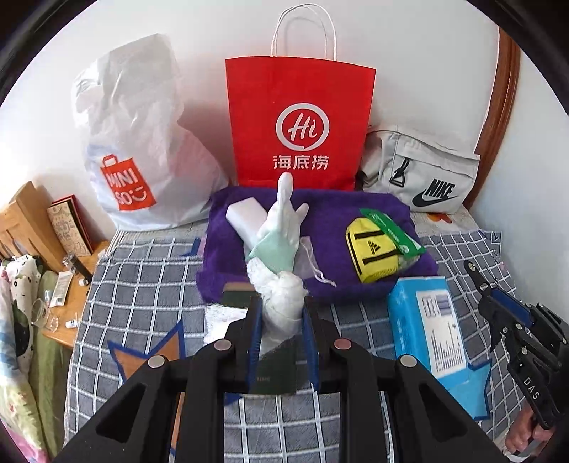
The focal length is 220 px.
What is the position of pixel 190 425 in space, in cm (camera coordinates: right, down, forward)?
(-2.3, 4.5, 3.8)

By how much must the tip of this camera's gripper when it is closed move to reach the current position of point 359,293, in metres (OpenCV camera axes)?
(0.102, 0.025, 0.137)

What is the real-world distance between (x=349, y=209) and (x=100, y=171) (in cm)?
44.7

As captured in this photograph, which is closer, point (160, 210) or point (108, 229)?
point (160, 210)

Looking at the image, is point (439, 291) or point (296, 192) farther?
point (296, 192)

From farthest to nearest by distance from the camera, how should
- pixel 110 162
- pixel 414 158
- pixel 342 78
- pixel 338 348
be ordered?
pixel 414 158 → pixel 342 78 → pixel 110 162 → pixel 338 348

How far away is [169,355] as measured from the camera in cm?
22.9

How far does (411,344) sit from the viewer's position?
0.203 m

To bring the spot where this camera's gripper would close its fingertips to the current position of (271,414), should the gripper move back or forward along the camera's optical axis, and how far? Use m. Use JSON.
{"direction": "forward", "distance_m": 0.064}

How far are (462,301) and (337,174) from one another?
0.331 metres

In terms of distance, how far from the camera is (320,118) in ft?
0.969

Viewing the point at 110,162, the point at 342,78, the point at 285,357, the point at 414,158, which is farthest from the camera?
the point at 414,158

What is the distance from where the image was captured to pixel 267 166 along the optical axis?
0.363 meters

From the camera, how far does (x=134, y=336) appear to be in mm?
237

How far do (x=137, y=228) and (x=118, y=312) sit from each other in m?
0.168

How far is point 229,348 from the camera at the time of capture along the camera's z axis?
72 mm

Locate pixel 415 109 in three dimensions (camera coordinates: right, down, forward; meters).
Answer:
(0.325, -0.333, 0.373)

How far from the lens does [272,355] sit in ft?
0.615

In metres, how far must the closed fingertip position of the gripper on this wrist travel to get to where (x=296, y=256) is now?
0.199

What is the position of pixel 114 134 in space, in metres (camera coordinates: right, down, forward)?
(-0.213, -0.144, 0.191)

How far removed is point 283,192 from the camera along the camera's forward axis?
11.03 inches

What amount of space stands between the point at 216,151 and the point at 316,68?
0.269 meters

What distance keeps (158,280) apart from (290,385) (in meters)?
0.248

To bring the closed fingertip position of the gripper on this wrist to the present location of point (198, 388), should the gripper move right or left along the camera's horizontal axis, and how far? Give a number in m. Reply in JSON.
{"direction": "left", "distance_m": 0.024}

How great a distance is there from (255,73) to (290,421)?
445mm

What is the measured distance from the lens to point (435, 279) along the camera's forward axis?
246 mm

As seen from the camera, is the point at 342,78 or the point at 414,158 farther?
the point at 414,158
